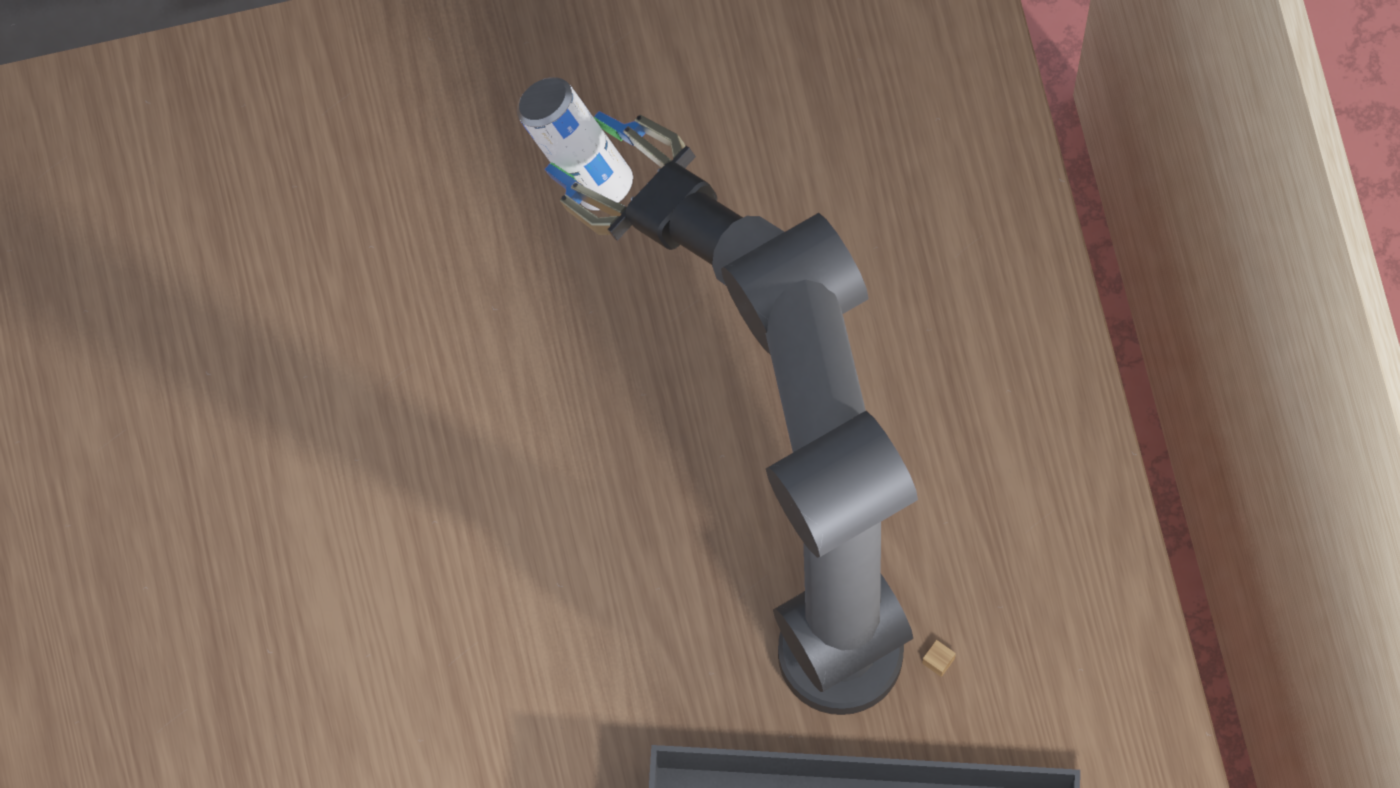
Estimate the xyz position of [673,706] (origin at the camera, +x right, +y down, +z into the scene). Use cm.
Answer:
(-2.4, 28.1, 538.3)

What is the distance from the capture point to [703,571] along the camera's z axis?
17.771 feet

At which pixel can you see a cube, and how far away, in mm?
(939, 658), 5373 mm

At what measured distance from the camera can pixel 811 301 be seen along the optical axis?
497.4 centimetres

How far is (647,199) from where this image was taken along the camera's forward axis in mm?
5136

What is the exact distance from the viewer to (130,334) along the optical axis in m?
5.478

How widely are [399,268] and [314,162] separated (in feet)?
0.425

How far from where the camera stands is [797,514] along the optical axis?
4855mm

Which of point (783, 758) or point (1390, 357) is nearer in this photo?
point (1390, 357)

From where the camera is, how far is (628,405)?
5459mm

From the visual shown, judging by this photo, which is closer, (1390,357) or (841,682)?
(1390,357)

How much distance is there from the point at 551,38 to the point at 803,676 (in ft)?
2.157

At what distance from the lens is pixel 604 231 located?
5.164 metres

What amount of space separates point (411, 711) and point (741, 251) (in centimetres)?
60.9

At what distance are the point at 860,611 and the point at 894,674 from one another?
0.766 ft

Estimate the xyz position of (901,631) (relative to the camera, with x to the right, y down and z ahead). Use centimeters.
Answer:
(17.7, 20.9, 525.7)

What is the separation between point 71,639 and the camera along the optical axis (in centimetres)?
540.1
